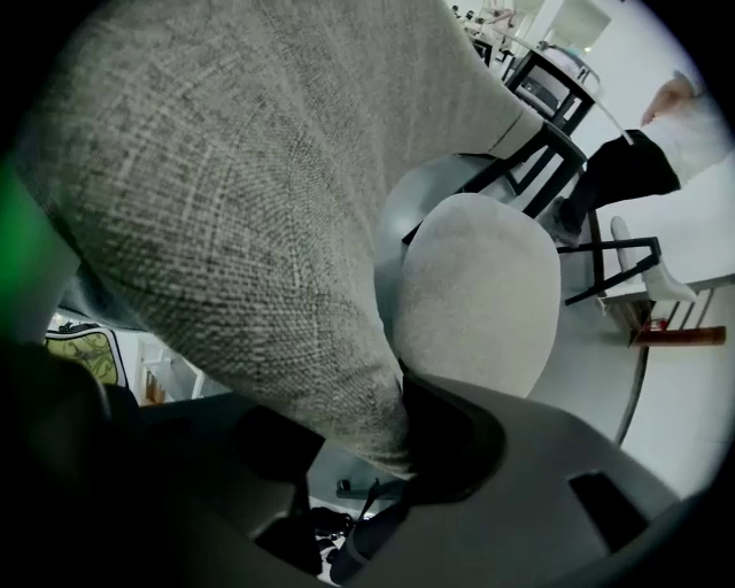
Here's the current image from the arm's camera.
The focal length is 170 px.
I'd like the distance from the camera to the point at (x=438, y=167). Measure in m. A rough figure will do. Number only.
0.84
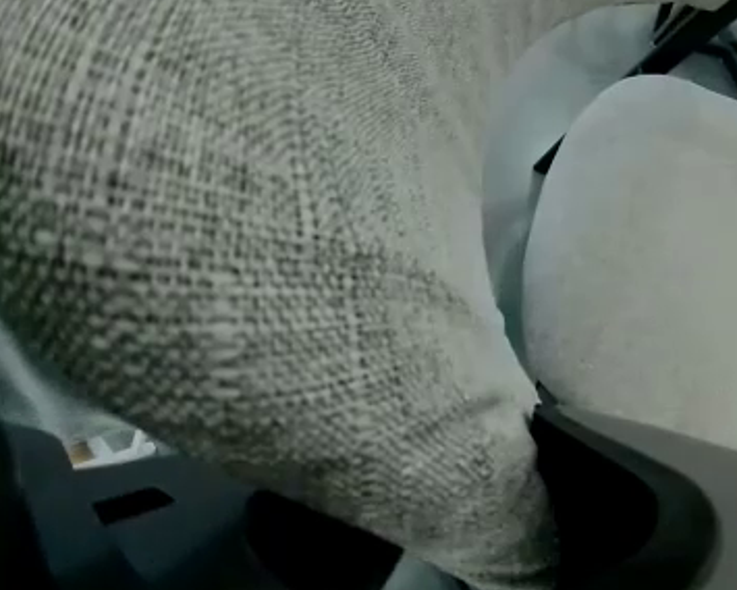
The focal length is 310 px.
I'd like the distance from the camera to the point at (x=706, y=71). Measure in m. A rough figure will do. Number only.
0.44
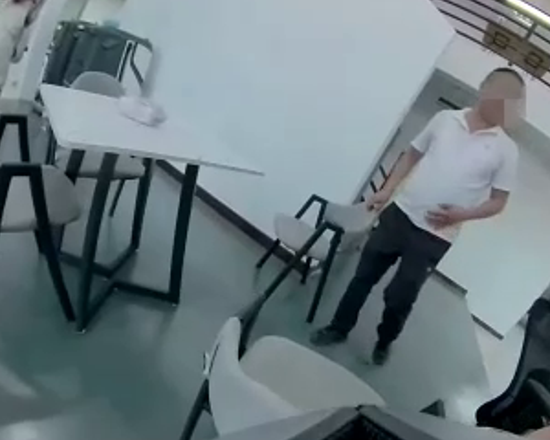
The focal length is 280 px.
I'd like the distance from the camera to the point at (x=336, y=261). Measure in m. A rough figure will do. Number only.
2.65
